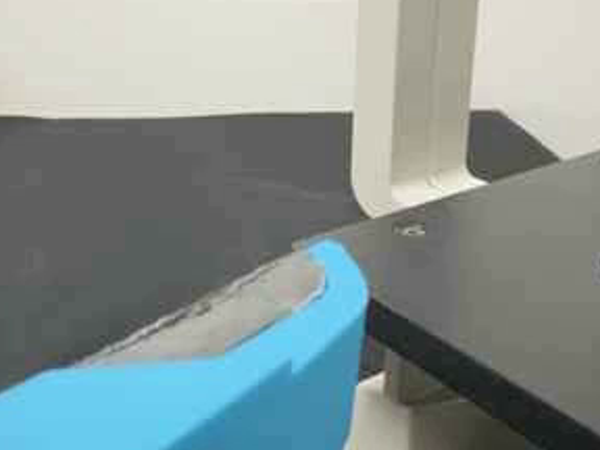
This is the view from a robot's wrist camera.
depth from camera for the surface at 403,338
Approx. 9.9 inches

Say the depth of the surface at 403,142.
Approx. 13.9 inches

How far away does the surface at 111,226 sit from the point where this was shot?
Approx. 32.4 inches

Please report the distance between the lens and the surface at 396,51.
Approx. 13.4 inches

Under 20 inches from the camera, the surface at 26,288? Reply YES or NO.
NO

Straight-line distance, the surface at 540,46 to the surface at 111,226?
Approx. 20.9 inches

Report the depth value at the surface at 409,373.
Approx. 12.7 inches

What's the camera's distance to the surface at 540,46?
Approx. 40.8 inches

